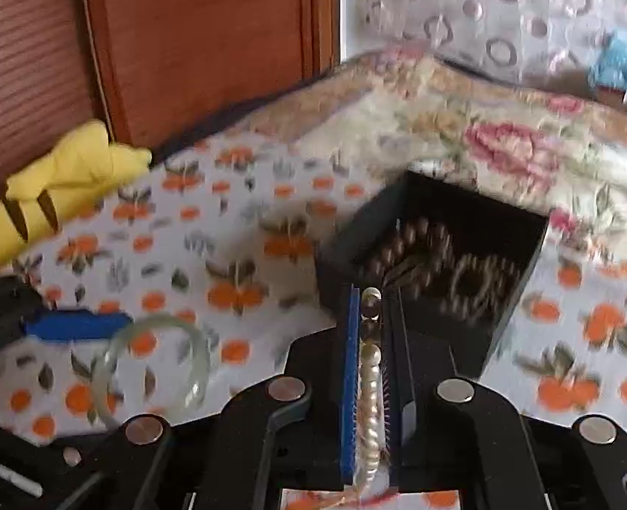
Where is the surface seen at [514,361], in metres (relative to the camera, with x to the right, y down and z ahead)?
(0.134, 0.077, 0.285)

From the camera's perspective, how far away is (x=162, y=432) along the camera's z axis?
0.074 meters

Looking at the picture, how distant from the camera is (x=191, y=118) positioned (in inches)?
43.64

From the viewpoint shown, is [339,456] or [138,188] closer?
[339,456]

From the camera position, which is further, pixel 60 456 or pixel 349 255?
pixel 349 255

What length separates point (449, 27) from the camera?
1917 mm

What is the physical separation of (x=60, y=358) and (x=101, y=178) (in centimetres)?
44.2

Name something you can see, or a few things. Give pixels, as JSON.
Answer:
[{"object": "pearl necklace", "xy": [370, 381]}]

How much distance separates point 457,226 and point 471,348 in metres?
0.129

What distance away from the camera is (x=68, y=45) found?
0.783 meters

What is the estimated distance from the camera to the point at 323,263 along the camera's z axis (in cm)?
30.0

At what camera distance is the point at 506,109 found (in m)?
1.183

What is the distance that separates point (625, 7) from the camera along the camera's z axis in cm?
136.3

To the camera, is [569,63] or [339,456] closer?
[339,456]

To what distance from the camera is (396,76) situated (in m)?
1.304

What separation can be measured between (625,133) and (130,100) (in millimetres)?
1297

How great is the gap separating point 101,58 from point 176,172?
54.2 cm

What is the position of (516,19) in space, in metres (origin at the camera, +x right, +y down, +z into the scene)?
(0.893, -1.034, 1.693)
